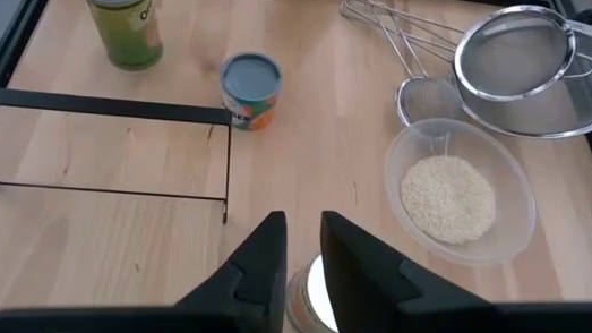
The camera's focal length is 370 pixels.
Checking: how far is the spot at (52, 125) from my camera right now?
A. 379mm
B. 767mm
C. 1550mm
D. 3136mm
A.
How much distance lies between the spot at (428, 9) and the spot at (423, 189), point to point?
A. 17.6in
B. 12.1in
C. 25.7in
B.
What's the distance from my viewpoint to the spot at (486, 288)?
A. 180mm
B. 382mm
B.
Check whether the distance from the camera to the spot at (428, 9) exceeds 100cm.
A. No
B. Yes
A.
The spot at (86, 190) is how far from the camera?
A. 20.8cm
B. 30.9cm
B.
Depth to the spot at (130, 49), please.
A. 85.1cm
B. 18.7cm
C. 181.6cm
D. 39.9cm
D.
